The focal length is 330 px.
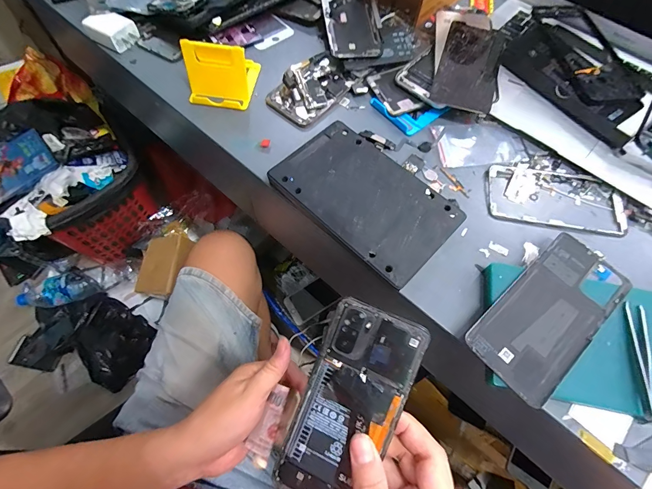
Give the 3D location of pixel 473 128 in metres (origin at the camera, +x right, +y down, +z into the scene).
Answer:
(0.177, -0.139, 0.401)

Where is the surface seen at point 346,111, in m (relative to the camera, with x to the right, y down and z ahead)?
(0.025, -0.162, 0.407)

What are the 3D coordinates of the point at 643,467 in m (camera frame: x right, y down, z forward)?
(0.241, 0.169, 0.254)

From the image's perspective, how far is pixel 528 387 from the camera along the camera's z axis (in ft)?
0.857

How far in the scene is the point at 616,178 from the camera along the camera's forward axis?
36.8cm

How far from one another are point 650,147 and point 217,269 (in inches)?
22.82

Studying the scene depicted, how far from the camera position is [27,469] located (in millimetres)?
316

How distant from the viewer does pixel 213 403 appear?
1.091 feet

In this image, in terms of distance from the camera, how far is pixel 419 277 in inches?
12.47

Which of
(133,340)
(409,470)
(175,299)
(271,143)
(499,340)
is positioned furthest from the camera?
(133,340)

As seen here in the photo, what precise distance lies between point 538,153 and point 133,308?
106.6 centimetres

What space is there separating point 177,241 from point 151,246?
8.1cm

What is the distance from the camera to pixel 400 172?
0.355 metres

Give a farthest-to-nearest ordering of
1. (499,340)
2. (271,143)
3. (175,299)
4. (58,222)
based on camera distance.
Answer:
(58,222), (175,299), (271,143), (499,340)

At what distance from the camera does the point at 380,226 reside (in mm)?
326

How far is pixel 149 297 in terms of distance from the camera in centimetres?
101.0

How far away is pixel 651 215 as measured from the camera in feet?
1.138

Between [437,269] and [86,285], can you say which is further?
[86,285]

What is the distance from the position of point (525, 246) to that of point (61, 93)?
3.475 feet

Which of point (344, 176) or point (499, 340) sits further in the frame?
point (344, 176)

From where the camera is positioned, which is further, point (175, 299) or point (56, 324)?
point (56, 324)

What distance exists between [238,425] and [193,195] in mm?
817

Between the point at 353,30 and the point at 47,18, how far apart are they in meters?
0.653
